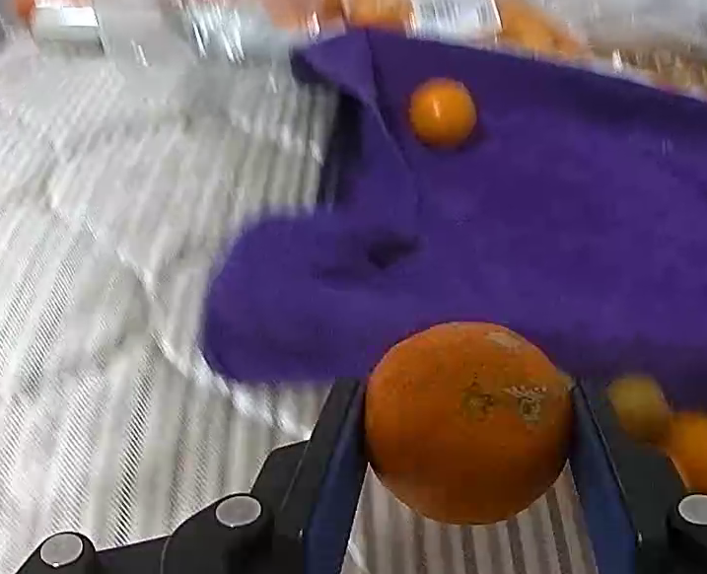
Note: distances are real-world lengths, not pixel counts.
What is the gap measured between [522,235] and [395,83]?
0.386ft

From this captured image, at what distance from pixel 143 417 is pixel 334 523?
0.132m

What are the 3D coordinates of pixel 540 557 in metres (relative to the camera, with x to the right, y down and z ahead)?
(0.057, 0.089, 0.177)

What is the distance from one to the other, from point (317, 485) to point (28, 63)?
365mm

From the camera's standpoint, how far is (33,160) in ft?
0.915

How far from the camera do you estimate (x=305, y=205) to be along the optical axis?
276 millimetres

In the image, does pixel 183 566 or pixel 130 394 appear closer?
pixel 183 566

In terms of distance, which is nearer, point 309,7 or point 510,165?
point 510,165

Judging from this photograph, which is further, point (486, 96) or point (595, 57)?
point (595, 57)

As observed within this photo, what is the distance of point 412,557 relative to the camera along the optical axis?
0.577 ft

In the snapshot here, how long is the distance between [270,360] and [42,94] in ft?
0.776

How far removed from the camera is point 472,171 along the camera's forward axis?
296 mm

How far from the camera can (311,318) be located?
0.193m

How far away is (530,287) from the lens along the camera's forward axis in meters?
0.248

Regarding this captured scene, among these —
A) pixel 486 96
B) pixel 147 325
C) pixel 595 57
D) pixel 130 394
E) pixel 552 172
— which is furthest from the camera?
pixel 595 57

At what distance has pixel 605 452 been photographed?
0.088m

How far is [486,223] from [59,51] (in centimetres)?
29.6

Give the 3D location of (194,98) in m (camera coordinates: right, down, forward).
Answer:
(-0.093, -0.104, 0.324)

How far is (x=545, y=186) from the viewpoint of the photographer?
295mm

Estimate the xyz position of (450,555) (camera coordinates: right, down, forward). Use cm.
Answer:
(2.7, 8.5, 17.7)

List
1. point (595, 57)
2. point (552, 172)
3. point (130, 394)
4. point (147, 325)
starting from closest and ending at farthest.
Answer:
1. point (130, 394)
2. point (147, 325)
3. point (552, 172)
4. point (595, 57)

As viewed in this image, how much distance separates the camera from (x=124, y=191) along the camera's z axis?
271mm

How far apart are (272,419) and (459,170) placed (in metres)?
0.161
